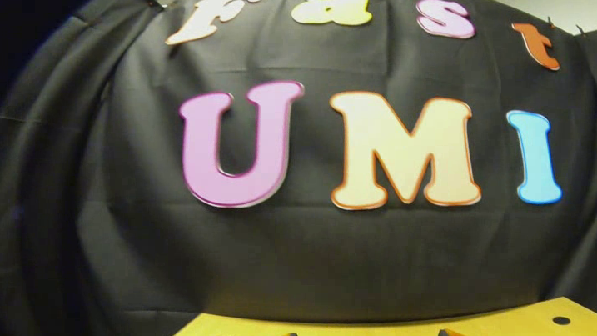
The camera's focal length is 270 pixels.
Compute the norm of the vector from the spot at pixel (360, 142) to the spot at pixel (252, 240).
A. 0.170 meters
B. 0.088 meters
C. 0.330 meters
C. 0.330 meters
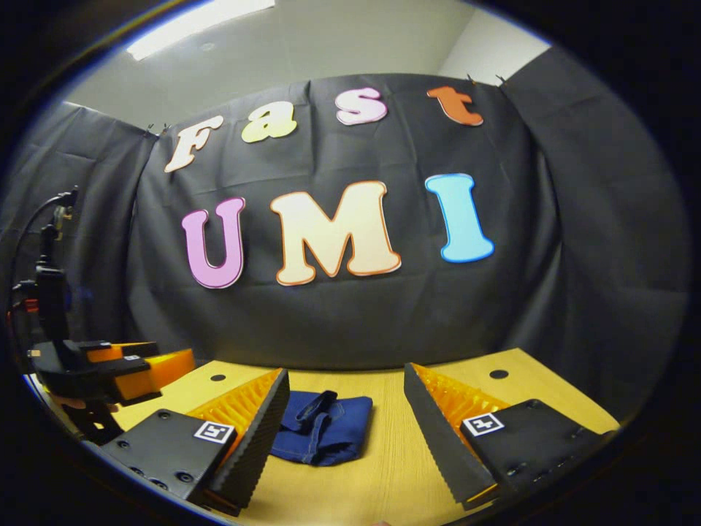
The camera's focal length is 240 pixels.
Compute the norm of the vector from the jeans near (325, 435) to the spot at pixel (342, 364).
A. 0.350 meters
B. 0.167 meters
A. 0.350 meters
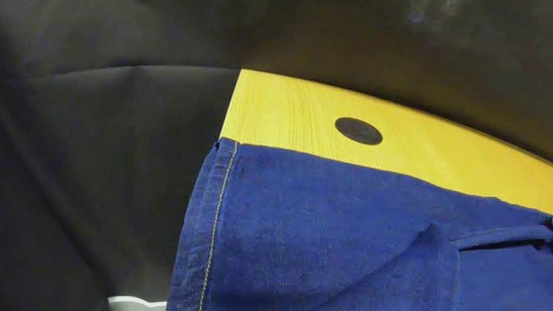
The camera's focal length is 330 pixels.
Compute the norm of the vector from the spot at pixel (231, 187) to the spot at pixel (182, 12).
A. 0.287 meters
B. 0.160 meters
A. 0.287 meters
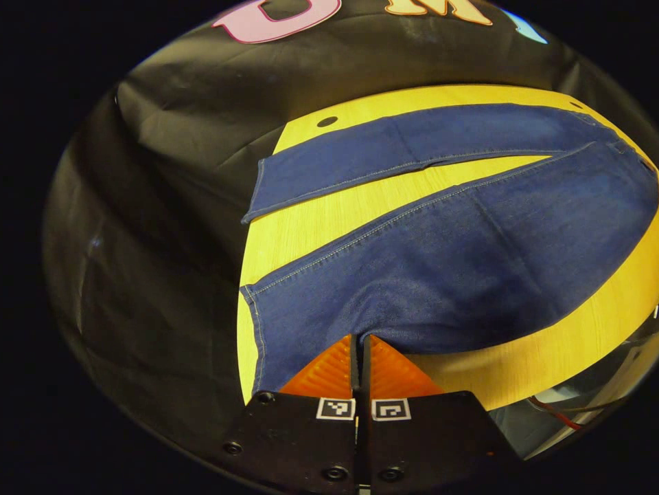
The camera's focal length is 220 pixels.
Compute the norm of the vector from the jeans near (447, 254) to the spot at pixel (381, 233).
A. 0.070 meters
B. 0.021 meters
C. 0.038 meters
A. 0.070 meters
